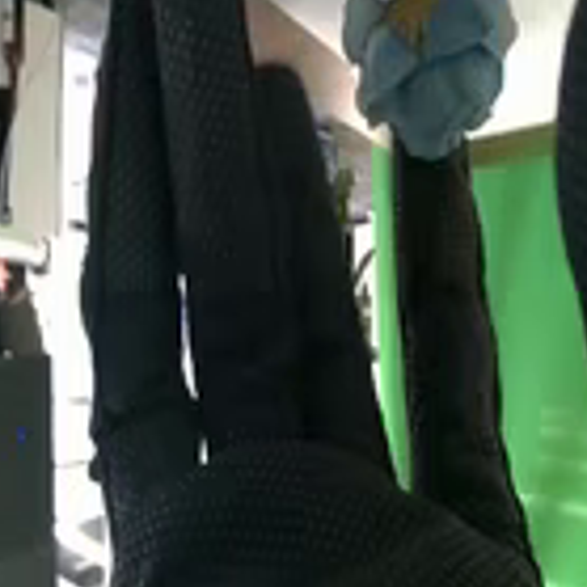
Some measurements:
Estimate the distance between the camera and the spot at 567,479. roughly 108cm
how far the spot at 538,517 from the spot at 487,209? roughly 44cm
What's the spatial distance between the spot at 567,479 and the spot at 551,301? roughly 23cm
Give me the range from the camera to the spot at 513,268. roughly 114cm
